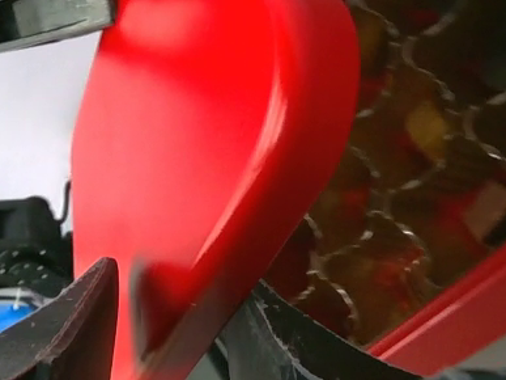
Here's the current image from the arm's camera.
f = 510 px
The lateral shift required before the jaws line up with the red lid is 1.1 centimetres to the right.
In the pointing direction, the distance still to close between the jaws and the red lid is 0.5 centimetres.
